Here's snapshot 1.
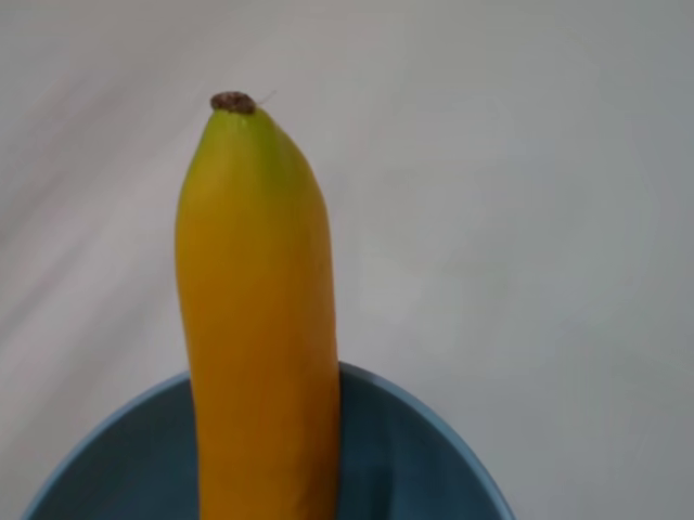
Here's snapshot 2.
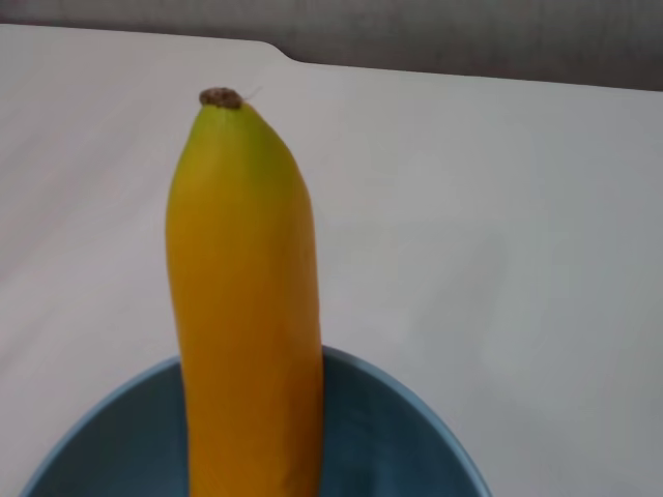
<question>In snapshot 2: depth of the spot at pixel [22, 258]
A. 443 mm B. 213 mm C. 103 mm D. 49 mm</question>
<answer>A.</answer>
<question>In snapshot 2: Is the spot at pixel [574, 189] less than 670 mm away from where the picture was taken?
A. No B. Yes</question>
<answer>B.</answer>
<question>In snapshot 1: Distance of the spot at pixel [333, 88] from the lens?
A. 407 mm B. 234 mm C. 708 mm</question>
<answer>A.</answer>
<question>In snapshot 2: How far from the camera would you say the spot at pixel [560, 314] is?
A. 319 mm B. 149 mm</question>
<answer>A.</answer>
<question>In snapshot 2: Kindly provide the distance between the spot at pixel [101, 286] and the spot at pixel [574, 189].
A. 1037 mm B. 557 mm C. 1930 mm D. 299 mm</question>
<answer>D.</answer>
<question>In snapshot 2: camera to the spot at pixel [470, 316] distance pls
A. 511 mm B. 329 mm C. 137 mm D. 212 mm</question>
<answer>B.</answer>
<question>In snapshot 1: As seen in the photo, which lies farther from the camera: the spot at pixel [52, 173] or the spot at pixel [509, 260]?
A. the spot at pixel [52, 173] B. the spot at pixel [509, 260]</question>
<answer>A.</answer>
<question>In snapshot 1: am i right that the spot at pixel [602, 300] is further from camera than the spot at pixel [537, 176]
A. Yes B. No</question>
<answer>B.</answer>
